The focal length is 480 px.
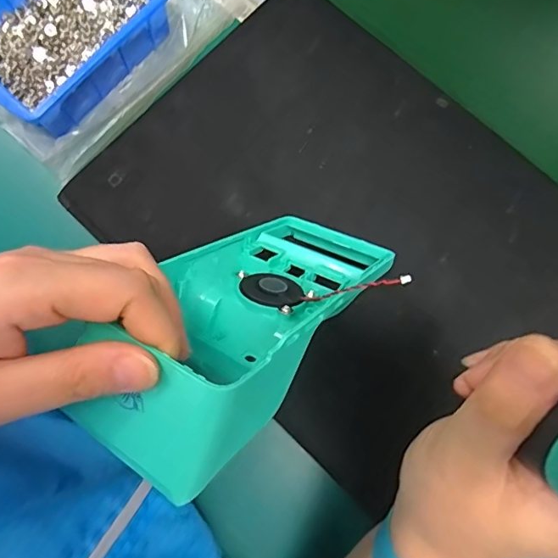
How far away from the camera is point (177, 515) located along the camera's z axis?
0.29 m

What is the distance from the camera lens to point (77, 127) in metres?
0.36

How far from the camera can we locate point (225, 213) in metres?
0.33

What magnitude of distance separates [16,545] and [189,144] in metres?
0.25

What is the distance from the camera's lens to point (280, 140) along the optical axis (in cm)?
34.1

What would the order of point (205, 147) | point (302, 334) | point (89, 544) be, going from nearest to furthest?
point (302, 334) < point (89, 544) < point (205, 147)

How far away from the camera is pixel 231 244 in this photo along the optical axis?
28.1 cm

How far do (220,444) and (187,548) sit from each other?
13.3 centimetres

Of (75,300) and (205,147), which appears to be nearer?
(75,300)

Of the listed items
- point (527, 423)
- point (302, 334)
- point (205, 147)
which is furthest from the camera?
point (205, 147)

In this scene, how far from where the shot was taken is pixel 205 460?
18.0cm

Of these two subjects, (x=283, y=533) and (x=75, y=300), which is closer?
(x=75, y=300)

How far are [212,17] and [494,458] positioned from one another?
0.36 m

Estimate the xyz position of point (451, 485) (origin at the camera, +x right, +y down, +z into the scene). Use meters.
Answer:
(0.063, 0.075, 0.194)

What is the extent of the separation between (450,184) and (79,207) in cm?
26.5

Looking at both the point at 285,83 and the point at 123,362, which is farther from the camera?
the point at 285,83

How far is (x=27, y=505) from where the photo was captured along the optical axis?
241 millimetres

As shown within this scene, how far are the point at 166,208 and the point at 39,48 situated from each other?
158 mm

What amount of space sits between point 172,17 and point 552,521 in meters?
0.40

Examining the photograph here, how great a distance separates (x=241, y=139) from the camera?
0.34 meters

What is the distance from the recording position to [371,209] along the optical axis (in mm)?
339

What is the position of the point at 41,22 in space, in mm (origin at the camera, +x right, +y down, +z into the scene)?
(-182, -196, 337)

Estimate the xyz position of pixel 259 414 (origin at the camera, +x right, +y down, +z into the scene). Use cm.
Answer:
(-0.9, 5.3, 20.3)
